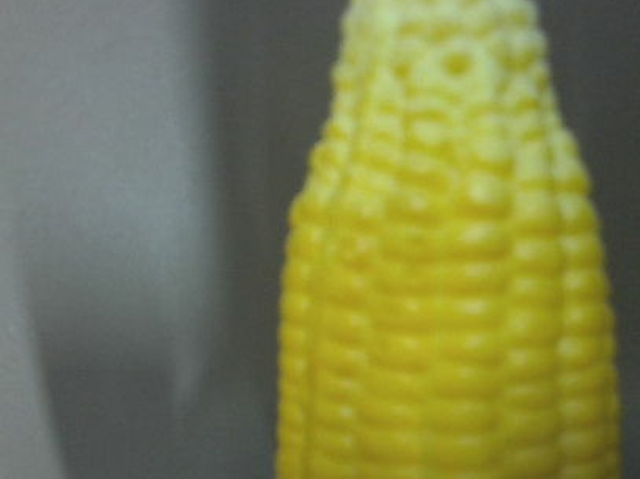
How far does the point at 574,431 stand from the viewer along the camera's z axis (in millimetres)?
88

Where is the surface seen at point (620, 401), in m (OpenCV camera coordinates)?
(0.056, 0.030, 0.133)

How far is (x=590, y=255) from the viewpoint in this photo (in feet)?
0.295

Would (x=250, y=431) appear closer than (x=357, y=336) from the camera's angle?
No

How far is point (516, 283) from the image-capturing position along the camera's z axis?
0.085 m

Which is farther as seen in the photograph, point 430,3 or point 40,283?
point 40,283

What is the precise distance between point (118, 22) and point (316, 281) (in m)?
0.056

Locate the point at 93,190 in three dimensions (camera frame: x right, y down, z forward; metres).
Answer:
(-0.038, -0.008, 0.126)

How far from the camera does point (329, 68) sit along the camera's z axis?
0.118 metres

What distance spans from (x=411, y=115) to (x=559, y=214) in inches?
0.85

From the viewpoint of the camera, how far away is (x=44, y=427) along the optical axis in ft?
0.458

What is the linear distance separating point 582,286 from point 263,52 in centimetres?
6.2

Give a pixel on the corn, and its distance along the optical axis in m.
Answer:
[445,349], 0.085 m

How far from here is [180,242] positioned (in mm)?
128

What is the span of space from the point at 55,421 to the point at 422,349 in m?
0.084

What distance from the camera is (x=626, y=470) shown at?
0.138 meters

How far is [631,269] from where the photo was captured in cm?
12.6
